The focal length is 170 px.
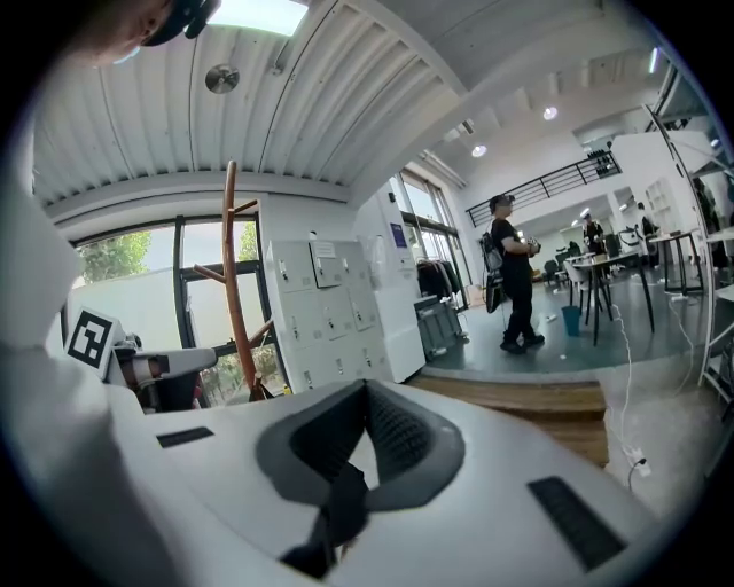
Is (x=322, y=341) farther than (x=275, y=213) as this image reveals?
No

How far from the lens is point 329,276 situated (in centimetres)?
149.1

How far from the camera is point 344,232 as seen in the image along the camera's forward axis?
89.12 inches

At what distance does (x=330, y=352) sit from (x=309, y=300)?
1.538 ft

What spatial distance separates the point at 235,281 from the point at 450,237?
596.0 cm

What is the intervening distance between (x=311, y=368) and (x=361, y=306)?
0.718 meters

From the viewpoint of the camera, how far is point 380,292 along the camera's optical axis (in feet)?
5.964

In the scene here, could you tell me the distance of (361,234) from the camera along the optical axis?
2.437 meters

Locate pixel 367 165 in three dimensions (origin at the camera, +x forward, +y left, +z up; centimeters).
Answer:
(190.9, 2.1, 163.1)

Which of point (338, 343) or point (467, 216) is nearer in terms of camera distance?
point (338, 343)

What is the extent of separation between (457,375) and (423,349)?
1.779 ft

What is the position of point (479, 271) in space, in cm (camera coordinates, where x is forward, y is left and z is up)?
(556.7, -397.3, 80.5)

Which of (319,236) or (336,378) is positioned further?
(319,236)

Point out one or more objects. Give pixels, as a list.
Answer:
- window (259,305)

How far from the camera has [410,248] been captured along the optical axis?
3.063 metres

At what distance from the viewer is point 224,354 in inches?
54.77

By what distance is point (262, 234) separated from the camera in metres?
1.599

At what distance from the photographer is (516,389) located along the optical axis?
105.2 centimetres
